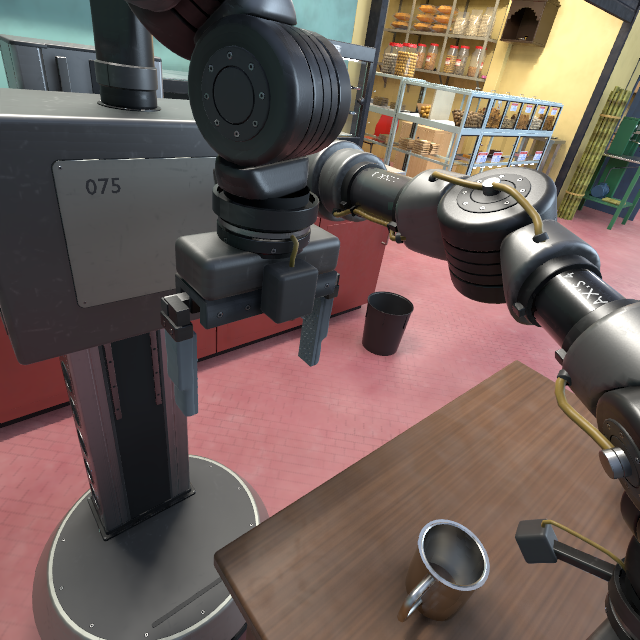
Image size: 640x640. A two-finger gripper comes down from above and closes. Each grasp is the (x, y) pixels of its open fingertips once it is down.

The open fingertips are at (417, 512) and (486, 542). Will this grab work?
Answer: No

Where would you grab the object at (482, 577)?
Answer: [[407, 561], [483, 596]]

